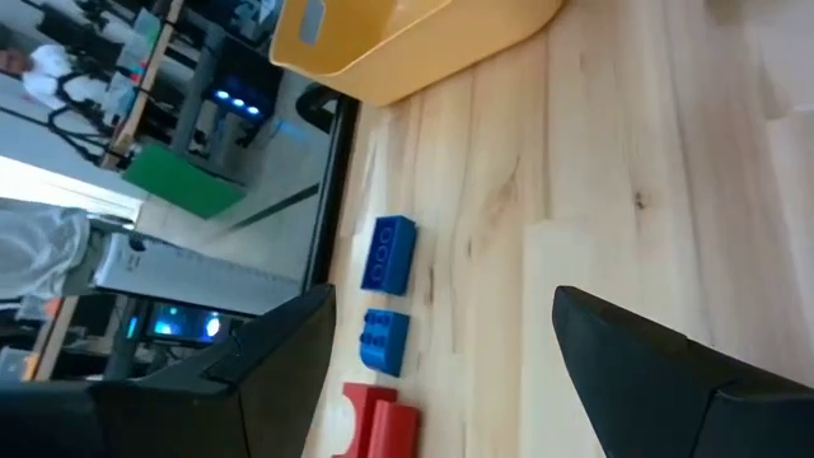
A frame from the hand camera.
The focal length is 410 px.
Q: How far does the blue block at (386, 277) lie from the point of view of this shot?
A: 33.1 centimetres
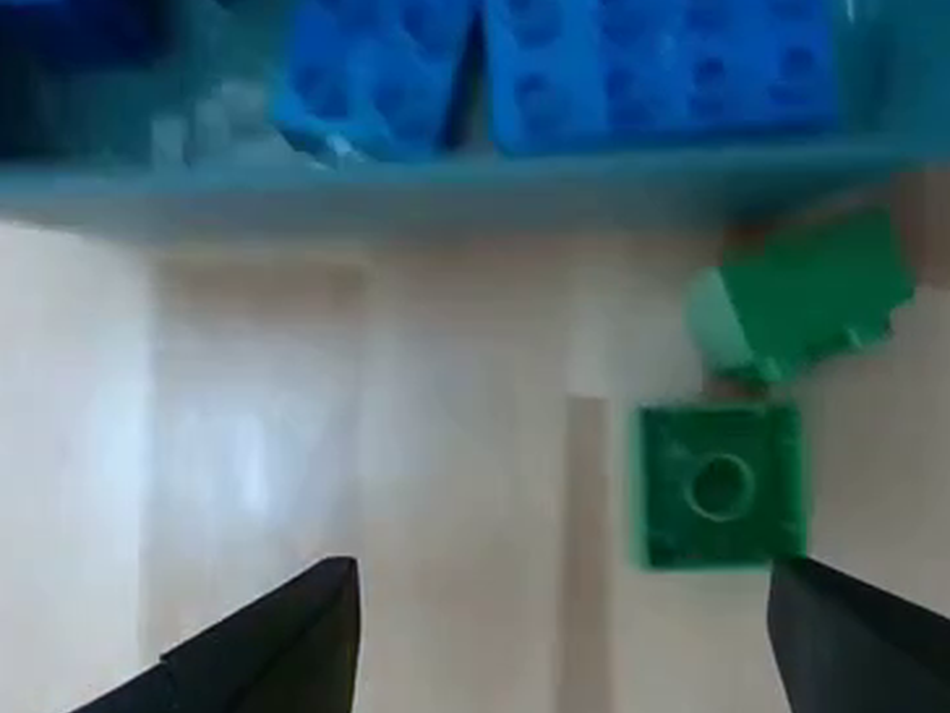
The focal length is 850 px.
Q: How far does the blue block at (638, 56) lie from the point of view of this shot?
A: 16.1 centimetres
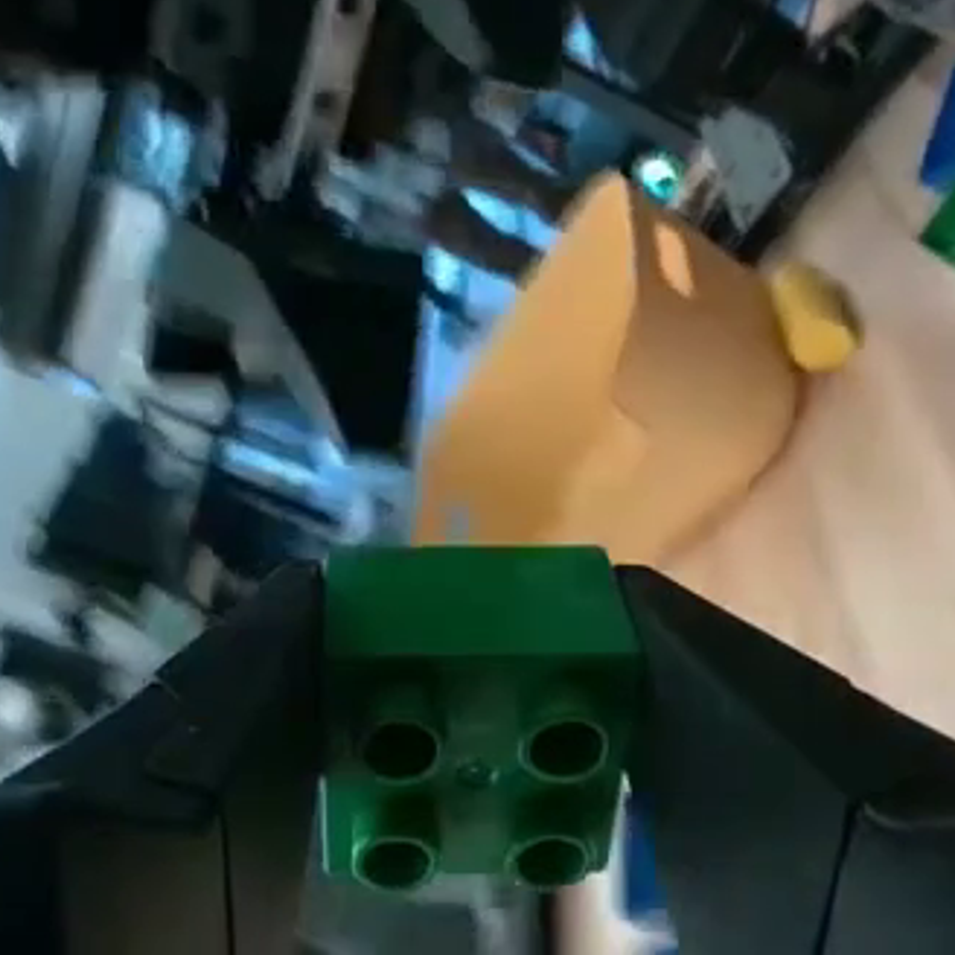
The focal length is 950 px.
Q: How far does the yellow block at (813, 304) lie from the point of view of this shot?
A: 48.3 centimetres
